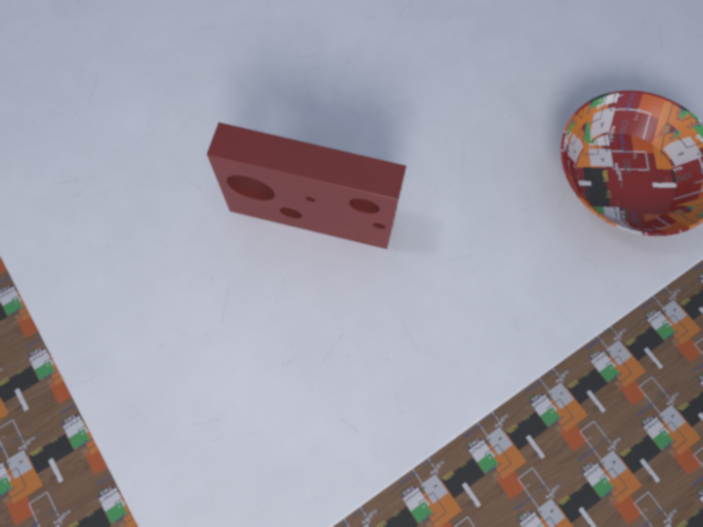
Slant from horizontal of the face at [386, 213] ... 90 deg
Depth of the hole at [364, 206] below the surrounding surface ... 10 mm
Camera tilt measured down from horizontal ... 71 deg
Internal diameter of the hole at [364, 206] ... 24 mm
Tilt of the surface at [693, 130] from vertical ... 34 deg
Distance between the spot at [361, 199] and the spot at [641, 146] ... 278 mm
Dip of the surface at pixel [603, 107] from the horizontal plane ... 54 deg
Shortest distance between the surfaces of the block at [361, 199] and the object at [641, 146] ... 143 mm
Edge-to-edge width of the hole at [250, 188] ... 39 mm
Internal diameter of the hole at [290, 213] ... 19 mm
